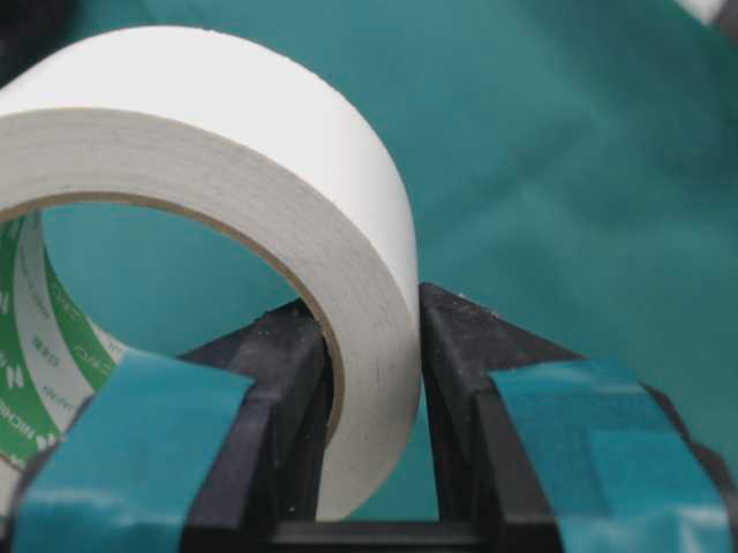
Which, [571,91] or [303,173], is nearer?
[303,173]

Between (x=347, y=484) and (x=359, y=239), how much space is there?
0.059 metres

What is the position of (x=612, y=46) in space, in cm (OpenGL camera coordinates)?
(13.9, 12.2, -39.5)

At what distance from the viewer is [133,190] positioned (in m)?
0.112

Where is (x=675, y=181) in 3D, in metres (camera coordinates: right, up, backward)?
(0.162, 0.046, -0.372)

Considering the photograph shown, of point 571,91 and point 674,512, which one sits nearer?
point 674,512

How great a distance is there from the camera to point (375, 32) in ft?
1.485

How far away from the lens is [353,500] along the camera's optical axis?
0.153 metres

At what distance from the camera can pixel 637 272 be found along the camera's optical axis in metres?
0.369

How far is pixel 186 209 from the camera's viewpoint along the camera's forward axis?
0.114 meters

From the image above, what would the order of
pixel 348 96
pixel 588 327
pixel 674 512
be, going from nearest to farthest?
pixel 674 512, pixel 588 327, pixel 348 96

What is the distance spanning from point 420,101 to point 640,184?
0.438ft

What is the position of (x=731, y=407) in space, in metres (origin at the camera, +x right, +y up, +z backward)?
(0.178, -0.064, -0.345)

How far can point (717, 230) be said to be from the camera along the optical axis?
1.183 ft

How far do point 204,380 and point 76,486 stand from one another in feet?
0.068

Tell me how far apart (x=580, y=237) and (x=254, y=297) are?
0.188 metres

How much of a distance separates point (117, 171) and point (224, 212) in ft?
0.056

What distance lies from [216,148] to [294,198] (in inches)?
0.54

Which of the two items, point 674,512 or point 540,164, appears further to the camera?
point 540,164

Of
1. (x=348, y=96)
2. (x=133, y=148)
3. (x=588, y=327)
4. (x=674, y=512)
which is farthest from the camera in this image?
(x=348, y=96)

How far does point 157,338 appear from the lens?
1.468 ft

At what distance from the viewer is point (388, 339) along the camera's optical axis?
0.126m

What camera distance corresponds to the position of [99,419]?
3.12 inches
